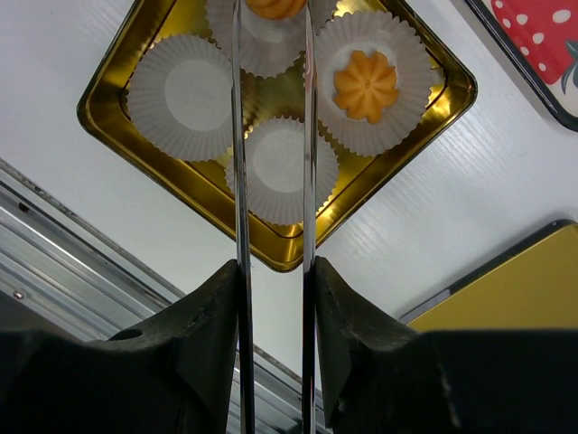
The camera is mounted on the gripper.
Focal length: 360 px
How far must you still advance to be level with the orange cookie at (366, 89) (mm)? 129 mm
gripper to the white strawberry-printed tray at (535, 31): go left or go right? right
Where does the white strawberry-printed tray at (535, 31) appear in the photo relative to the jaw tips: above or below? above
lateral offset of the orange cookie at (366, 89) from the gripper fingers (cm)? 5.4 cm right
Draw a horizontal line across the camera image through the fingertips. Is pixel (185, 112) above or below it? above
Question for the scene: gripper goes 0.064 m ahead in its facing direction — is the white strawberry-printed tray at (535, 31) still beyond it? yes
